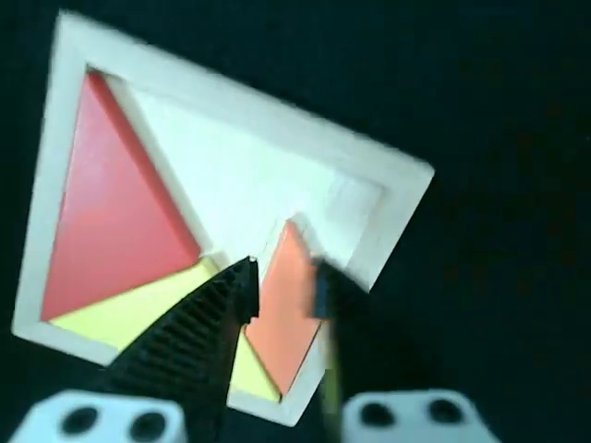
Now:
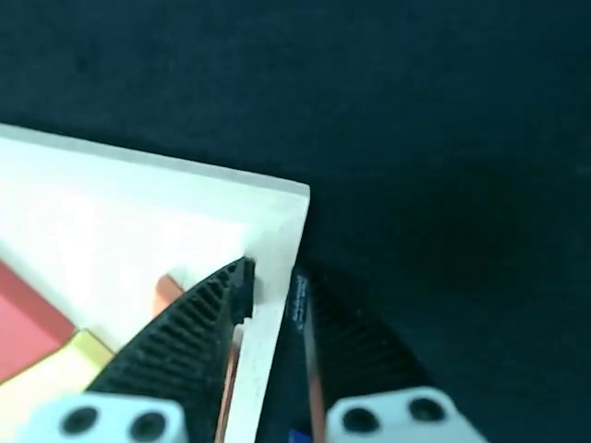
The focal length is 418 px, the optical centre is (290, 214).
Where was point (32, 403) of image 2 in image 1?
[116, 344]
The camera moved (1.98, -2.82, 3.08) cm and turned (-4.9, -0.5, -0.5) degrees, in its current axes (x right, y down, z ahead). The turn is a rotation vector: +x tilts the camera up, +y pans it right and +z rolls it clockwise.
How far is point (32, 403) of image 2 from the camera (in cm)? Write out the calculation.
Match in image 1: (116, 344)
Lens distortion: small
Without the rotation = (116, 344) rotated by (4.9, 0.5, 0.5) degrees = (123, 304)
Shift in y = 304 − 403 = -99 px
Pixels from centre = 304 − 214 = 90 px
Depth = (focal length × move down − pixels from centre × move ahead) / shift = (418 × (-2.82) − 90 × 3.08) / (-99) = (-1178.76 − 277.2) / (-99) = -1455.96 / (-99) = 14.7 cm
